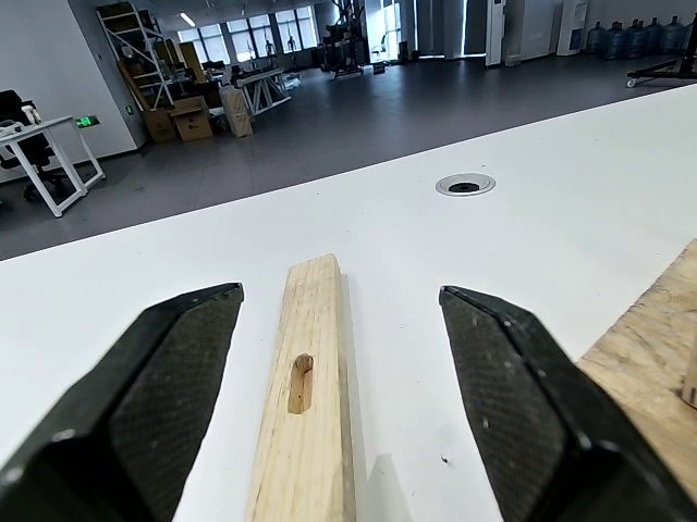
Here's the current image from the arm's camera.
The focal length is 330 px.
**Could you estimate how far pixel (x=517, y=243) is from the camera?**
It's about 0.254 meters away.

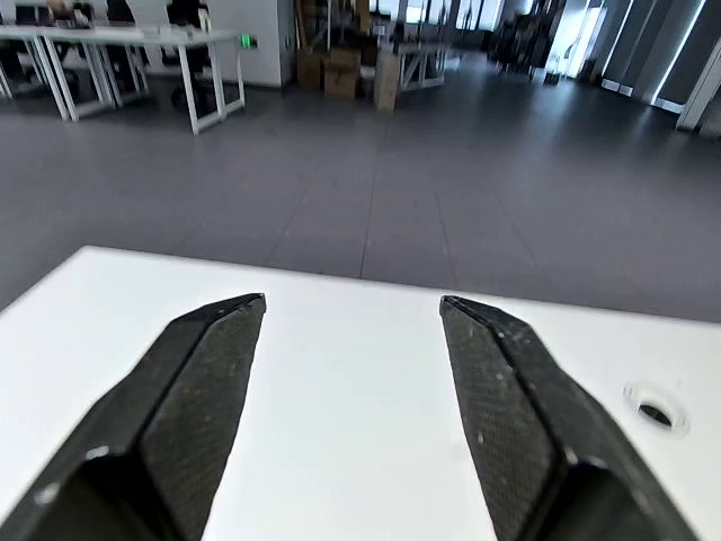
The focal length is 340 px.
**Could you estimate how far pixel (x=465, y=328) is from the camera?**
It's about 0.082 meters away.

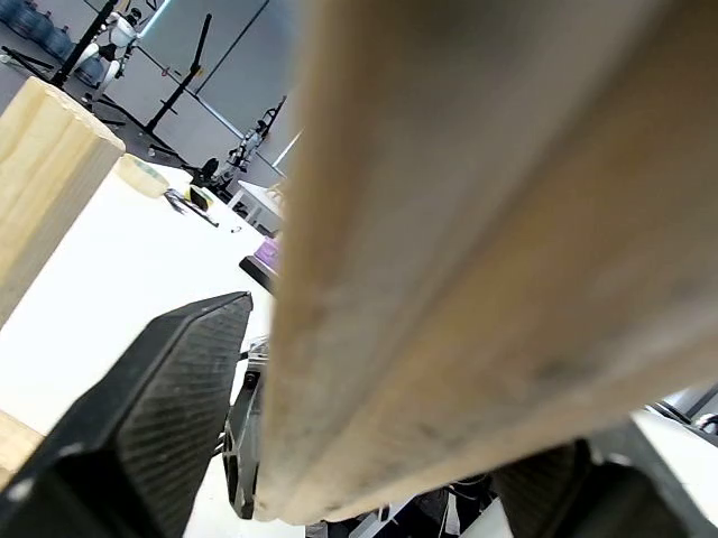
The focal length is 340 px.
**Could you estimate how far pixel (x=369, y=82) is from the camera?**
It's about 0.039 meters away.

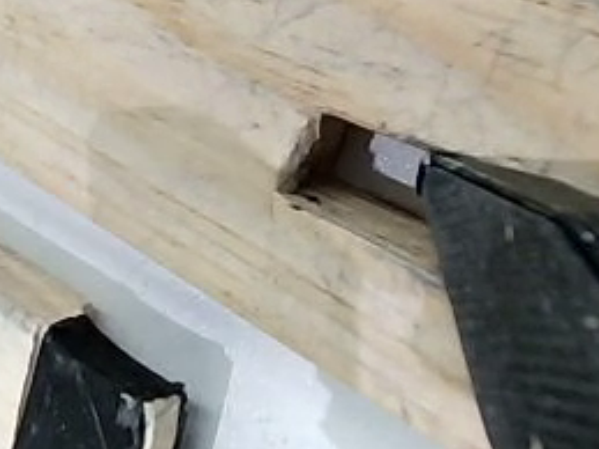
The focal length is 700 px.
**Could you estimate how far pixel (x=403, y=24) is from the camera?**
It's about 0.098 meters away.

